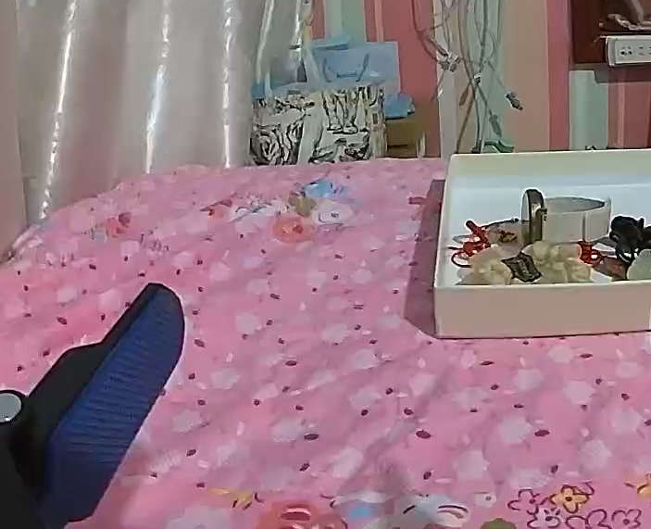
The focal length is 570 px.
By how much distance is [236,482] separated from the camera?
0.233m

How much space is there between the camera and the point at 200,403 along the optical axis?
284mm

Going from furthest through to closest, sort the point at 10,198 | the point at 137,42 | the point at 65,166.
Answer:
the point at 137,42 > the point at 65,166 > the point at 10,198

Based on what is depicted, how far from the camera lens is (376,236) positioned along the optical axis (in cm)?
44.1

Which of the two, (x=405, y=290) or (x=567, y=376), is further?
(x=405, y=290)

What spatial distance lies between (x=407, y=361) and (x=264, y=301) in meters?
0.107

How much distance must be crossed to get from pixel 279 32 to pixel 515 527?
43.81 inches

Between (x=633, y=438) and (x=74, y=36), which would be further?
(x=74, y=36)

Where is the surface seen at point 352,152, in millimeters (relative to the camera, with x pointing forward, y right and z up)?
(847, 40, 168)

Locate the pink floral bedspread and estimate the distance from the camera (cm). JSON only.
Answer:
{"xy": [323, 372], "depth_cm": 29.9}

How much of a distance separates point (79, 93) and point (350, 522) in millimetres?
496

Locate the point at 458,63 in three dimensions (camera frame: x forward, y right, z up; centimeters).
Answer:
(114.5, 28.3, 42.7)

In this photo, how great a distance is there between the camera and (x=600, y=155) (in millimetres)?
469

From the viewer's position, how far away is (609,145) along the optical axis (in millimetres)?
1145

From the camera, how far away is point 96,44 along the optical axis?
0.529 m

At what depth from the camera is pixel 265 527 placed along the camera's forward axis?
20.8 centimetres

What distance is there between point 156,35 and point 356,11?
2.119 ft

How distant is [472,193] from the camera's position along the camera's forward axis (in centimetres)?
49.8
